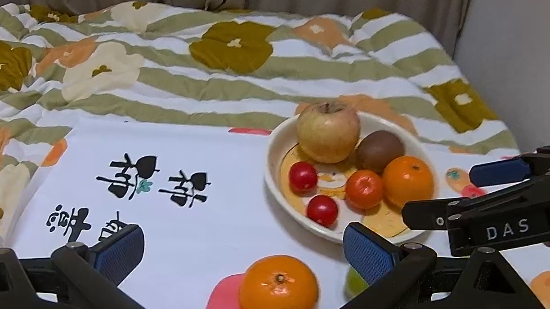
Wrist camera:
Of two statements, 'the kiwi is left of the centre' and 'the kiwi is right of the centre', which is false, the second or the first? The first.
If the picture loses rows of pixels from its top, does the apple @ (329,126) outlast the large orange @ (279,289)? No.
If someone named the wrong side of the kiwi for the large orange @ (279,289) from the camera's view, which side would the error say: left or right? Right.
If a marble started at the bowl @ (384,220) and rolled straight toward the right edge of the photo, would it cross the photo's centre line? No.
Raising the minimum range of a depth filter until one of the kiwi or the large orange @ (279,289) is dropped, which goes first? The large orange.
